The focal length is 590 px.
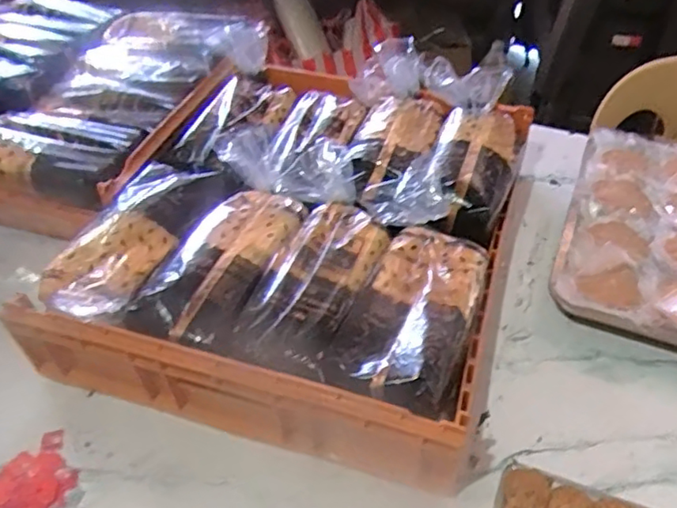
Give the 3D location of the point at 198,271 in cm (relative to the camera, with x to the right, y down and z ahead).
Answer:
(-14.4, 1.7, 63.3)

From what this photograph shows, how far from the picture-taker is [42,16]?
3.802 ft

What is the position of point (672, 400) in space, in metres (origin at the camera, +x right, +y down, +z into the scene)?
(0.380, 0.167, 0.651)

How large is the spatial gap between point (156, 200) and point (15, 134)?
0.945 feet

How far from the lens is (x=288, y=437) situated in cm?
63.4

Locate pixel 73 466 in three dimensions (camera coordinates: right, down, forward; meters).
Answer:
(-0.272, 0.219, 0.645)

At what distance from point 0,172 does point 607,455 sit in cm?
83.9

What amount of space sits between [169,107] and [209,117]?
0.063 m

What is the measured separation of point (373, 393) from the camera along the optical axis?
53.7 cm

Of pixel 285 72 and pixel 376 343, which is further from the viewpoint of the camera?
pixel 285 72

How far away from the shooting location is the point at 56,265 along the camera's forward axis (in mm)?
664

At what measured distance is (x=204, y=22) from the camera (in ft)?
3.675

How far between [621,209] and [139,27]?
36.70 inches

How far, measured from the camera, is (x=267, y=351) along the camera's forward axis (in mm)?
595

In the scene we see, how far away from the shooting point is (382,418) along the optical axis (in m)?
0.534

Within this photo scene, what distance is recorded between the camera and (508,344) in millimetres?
717

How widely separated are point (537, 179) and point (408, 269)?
39.9cm

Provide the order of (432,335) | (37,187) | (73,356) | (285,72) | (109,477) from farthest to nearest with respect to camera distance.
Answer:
(285,72)
(37,187)
(73,356)
(109,477)
(432,335)

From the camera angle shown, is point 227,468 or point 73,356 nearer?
point 227,468

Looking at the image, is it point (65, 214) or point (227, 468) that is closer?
point (227, 468)

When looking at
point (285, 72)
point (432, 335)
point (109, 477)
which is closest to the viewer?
point (432, 335)

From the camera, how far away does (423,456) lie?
1.980ft

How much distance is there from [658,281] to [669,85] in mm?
486
